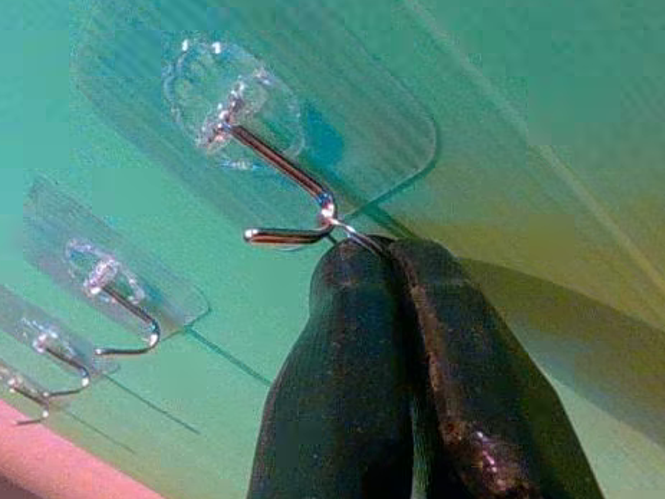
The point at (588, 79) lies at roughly 6.9 cm from the camera.
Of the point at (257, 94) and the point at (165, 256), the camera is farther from the point at (165, 256).
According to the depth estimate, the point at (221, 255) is 12.5 cm from the camera.
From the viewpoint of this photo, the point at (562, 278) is 9.3 cm away.
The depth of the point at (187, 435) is 24.0 cm.
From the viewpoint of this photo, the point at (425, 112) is 8.2 cm away.
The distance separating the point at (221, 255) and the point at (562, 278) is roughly 6.8 cm.
